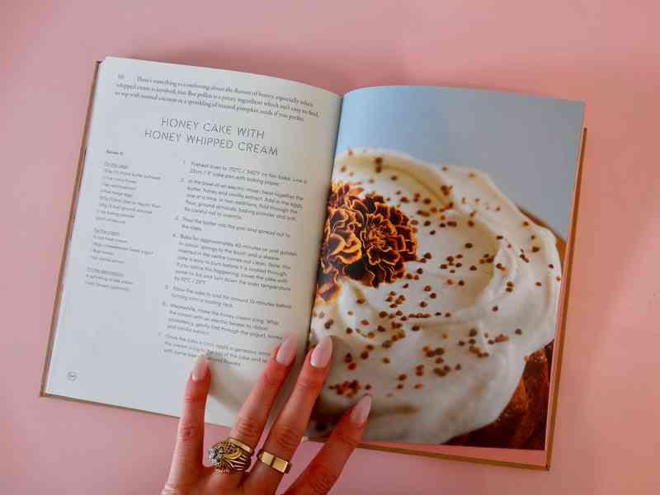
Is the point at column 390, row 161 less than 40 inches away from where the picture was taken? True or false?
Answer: True.
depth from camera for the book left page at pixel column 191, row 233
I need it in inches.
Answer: I'd say 19.8 inches.
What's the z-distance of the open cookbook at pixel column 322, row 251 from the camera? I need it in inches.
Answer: Approximately 19.6 inches.
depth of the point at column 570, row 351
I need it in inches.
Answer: Somewhere near 20.4 inches.
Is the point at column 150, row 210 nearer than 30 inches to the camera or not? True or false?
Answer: True.
